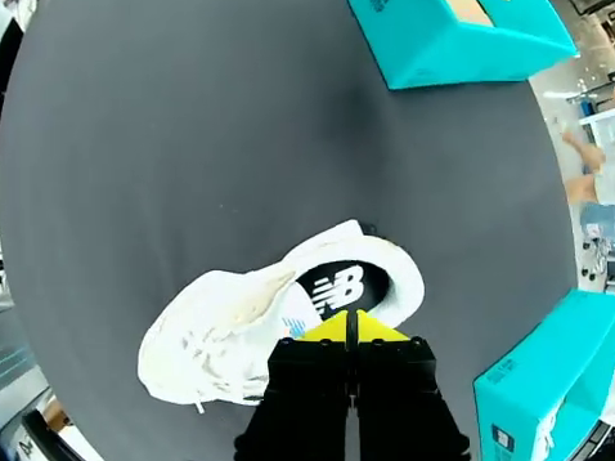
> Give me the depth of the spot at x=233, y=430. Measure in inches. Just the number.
10.4
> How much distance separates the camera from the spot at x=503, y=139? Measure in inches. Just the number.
12.0
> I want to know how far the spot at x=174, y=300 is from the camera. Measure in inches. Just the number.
9.2
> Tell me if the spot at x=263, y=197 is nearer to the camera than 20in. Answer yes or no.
Yes.
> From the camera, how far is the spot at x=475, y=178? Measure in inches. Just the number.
11.7
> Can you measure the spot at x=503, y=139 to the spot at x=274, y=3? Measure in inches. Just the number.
15.0
